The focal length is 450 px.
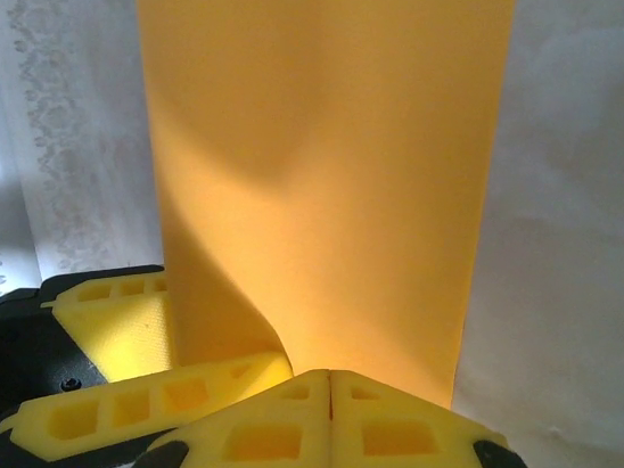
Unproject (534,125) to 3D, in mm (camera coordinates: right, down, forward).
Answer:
(35, -17, 69)

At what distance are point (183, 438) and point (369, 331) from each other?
5.4 cm

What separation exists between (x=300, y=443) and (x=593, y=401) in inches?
1.90

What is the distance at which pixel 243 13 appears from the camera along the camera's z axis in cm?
10.0

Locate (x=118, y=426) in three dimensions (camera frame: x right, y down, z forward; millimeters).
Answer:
(-42, 42, 99)

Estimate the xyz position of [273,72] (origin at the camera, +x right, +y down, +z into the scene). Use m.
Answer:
(-0.009, -0.037, 0.103)

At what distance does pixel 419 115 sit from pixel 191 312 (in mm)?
86

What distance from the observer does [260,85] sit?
4.16 inches

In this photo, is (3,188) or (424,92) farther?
(3,188)

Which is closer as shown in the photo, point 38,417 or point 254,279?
point 38,417

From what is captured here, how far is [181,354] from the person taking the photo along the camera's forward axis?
0.474ft

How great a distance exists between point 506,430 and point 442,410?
2.5 cm

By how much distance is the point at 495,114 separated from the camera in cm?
7.3

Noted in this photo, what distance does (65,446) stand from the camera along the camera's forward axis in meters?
0.092

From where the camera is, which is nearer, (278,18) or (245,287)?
(278,18)

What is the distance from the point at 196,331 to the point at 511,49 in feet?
0.358

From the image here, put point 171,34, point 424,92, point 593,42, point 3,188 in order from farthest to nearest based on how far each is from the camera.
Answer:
point 3,188, point 171,34, point 424,92, point 593,42

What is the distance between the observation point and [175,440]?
65 mm

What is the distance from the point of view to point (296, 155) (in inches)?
4.22

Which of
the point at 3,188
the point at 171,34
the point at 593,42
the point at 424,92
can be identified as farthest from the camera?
the point at 3,188

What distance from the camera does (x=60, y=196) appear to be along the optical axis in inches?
24.30

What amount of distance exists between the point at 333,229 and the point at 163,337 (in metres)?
0.080

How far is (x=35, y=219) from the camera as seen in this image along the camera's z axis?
607mm
